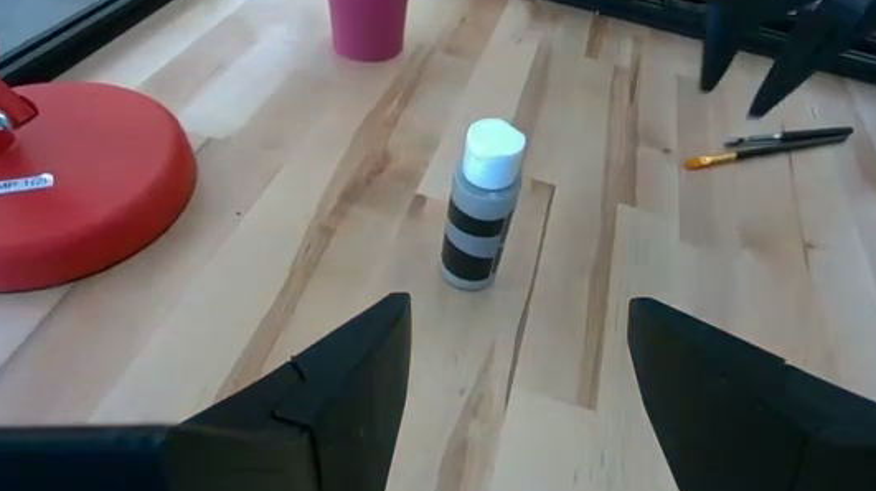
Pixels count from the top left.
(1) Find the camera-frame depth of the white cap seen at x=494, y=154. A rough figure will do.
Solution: about 0.23 meters
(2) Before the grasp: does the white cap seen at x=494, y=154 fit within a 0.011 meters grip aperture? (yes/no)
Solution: no
